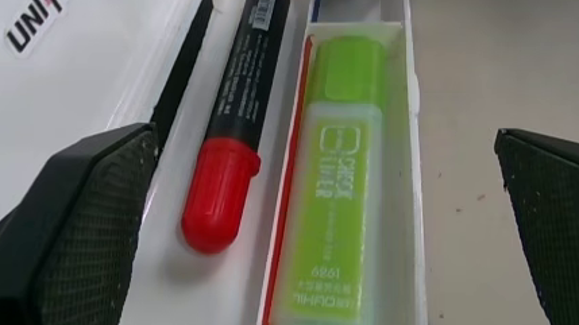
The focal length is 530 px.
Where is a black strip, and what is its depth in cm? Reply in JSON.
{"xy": [181, 65], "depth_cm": 20.7}
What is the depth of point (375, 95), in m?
0.18
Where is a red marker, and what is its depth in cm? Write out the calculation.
Location: (238, 115)
Edges: (213, 108), (262, 123)
Span in the image = √((262 - 213)² + (123 - 108)²) = 51 px
Real span ≈ 1.7 cm
Distance = focal length × real span / span in the image = 530 × 1.7 / 51 = 17.7 cm
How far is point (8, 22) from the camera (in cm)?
15.0
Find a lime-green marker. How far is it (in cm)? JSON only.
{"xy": [342, 188], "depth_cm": 15.0}
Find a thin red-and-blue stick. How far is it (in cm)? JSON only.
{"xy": [288, 188], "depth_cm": 16.0}
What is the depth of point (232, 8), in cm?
24.0
